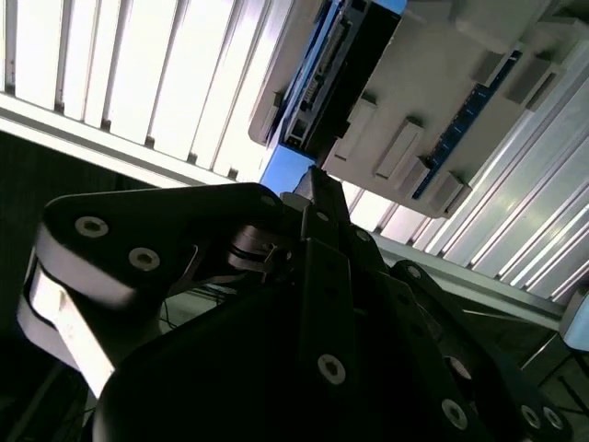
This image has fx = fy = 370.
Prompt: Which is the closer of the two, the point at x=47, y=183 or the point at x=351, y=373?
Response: The point at x=351, y=373

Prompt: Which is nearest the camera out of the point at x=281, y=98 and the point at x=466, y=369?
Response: The point at x=466, y=369

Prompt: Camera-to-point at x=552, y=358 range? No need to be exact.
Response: Around 154 centimeters

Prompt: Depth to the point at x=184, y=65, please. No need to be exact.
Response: Around 29 centimeters

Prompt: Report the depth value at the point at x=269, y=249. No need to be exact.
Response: Around 11 centimeters

